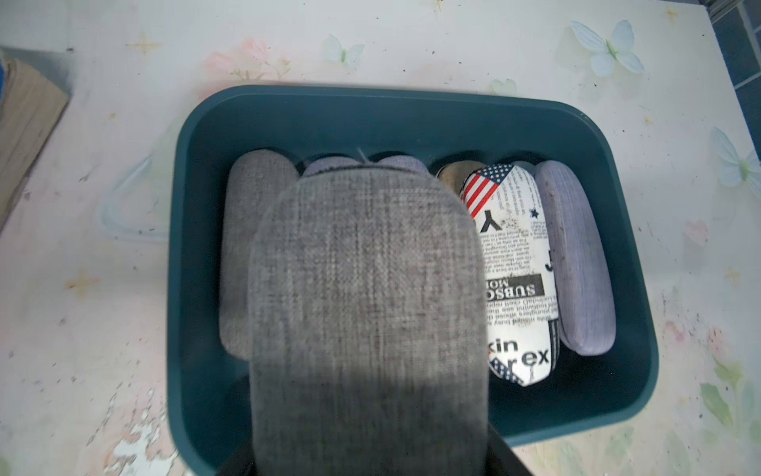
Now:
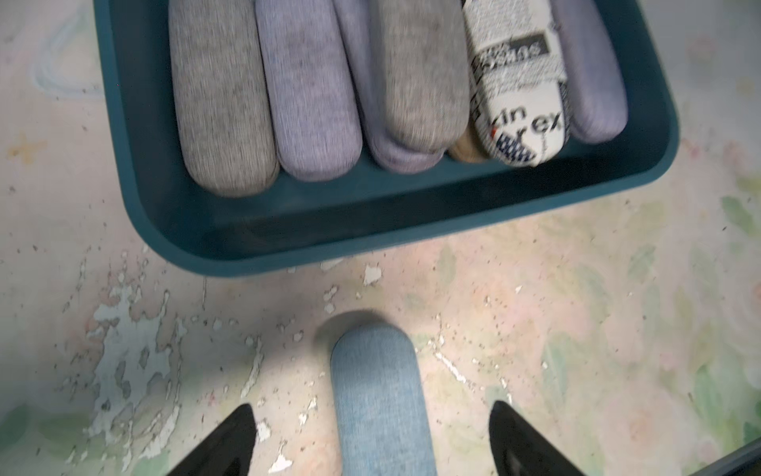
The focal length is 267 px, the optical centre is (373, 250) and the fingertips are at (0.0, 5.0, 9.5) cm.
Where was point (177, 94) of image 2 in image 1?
[223, 271]
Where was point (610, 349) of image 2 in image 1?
out of view
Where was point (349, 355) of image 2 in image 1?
out of view
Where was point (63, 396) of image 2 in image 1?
out of view
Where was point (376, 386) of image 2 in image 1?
out of view
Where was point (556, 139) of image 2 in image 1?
[543, 370]
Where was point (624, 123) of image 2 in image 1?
[612, 343]
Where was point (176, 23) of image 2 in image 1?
[232, 204]
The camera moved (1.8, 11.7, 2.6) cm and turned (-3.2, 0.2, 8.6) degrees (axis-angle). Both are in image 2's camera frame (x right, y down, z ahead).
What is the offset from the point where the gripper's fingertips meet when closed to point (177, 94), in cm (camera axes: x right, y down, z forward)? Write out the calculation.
In image 1: (223, 271)
Lens distortion: small
Corrected for the turn = (223, 271) rotated by (3.2, -0.2, -8.6) degrees = (226, 278)
Parallax in y = 278 - 94 = 184 px
Pixels from centre = 278 - 250 = 28 px
Depth = (focal length * move down - pixels from centre * move ahead) / parallax = (267 * 11.7 - 28 * 2.6) / 184 = (3123.9 - 72.8) / 184 = 3051.1 / 184 = 16.6 cm
Right of the camera ≈ -12.2 cm
Down from the camera ≈ -9.2 cm
Offset = (right, down, depth) - fingertips = (-12.2, -9.2, 16.6) - (0.0, 5.0, 9.5) = (-12.2, -14.2, 7.1) cm
Between the fingers? no
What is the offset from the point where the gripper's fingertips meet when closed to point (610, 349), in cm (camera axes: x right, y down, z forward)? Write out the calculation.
In image 1: out of view, so can't triangulate
Depth by eye ≈ 23.4 cm
Right of the camera ≈ 20.9 cm
Down from the camera ≈ 8.1 cm
Offset = (right, down, depth) - fingertips = (20.9, 8.1, 23.4) - (0.0, 5.0, 9.5) = (20.9, 3.1, 13.9) cm
Between the fingers? no
